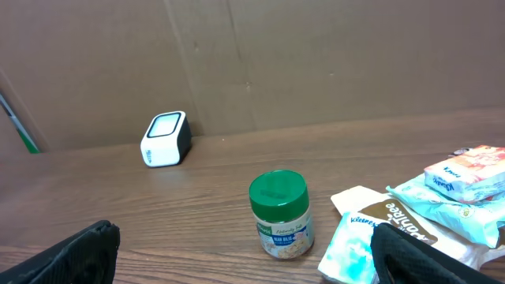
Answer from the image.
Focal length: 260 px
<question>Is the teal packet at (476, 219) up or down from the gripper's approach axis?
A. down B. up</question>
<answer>A</answer>
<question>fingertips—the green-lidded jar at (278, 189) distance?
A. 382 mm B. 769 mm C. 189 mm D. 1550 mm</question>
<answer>C</answer>
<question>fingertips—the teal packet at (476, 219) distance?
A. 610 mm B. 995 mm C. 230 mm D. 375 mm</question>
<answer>C</answer>
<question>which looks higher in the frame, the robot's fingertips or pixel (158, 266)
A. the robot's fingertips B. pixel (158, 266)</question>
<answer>A</answer>
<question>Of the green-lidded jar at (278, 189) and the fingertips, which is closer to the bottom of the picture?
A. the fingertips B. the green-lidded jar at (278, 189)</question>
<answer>A</answer>
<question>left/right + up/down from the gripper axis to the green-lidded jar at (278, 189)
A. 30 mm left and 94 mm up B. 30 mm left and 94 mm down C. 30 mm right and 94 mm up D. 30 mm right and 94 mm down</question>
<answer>D</answer>
